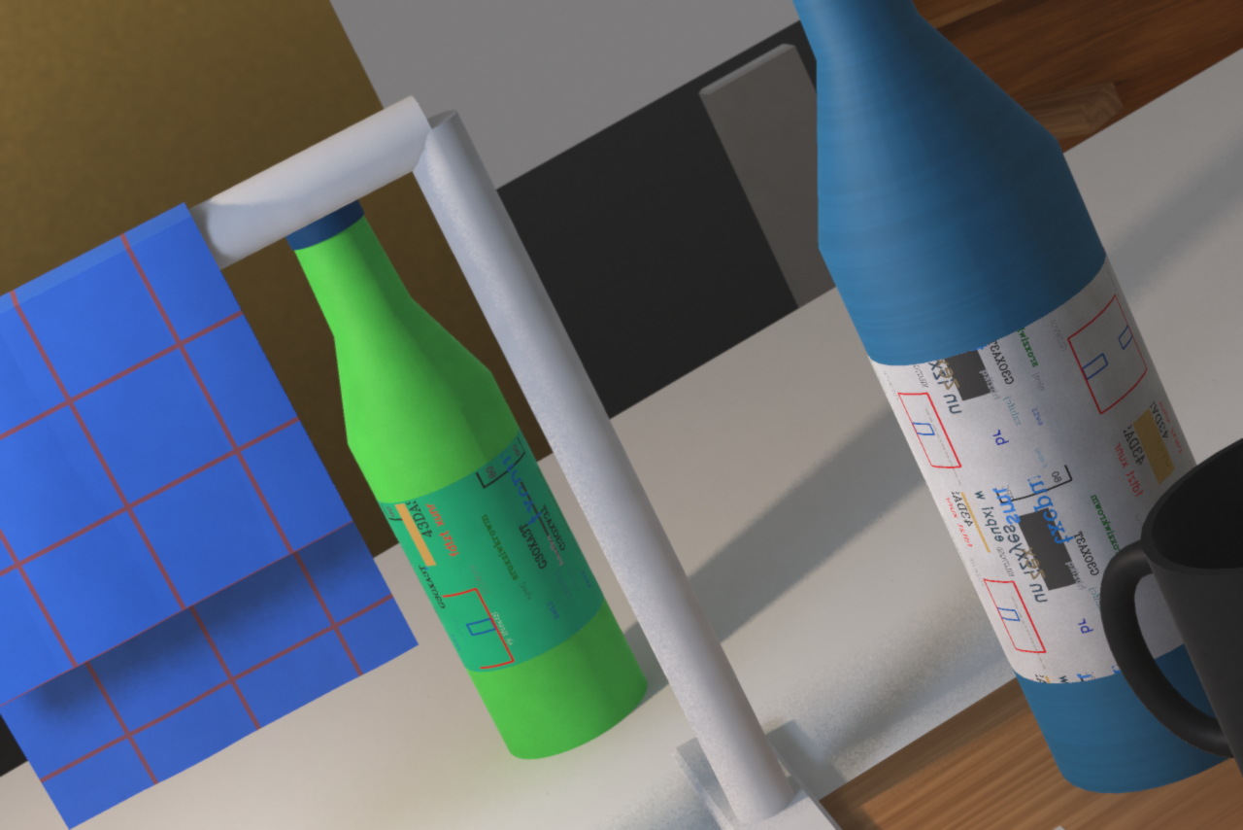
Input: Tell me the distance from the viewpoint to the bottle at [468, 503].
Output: ~1.063 m.
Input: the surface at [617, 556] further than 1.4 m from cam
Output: Nope.
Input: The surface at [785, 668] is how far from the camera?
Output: ~1.074 m.
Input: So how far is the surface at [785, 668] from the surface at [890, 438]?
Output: ~0.198 m.
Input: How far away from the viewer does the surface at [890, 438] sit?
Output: ~1.244 m.
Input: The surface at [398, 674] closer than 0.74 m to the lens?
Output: Nope.
